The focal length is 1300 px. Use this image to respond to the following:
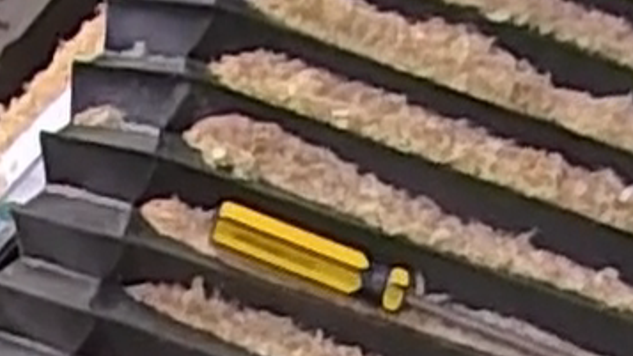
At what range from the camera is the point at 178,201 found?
552mm

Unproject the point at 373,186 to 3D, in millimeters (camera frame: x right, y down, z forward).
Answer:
(25, 4, 570)

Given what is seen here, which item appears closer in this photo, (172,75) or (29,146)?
(172,75)

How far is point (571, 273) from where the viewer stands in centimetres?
57.0

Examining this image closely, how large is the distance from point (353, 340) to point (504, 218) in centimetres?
8.9

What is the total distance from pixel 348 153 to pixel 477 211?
2.45 inches

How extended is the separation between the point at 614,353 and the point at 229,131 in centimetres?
19.0

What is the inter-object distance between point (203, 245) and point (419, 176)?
0.10 meters

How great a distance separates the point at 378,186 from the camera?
570 mm

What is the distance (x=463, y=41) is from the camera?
61.2 cm

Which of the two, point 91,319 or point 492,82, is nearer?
point 91,319

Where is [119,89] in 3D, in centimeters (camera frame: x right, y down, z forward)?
(-8.8, -4.0, 57.7)

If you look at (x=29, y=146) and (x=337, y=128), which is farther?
(x=29, y=146)

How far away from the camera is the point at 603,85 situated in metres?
0.61

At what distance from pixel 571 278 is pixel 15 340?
0.24 metres

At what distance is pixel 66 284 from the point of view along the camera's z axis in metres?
0.55

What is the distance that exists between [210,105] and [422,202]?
103 mm

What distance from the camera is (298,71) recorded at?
1.941 ft

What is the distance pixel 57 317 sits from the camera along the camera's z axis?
1.755 ft

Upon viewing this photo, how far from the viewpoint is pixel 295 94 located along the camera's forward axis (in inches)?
23.02

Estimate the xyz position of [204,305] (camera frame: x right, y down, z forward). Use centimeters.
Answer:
(-4.6, 5.3, 53.7)
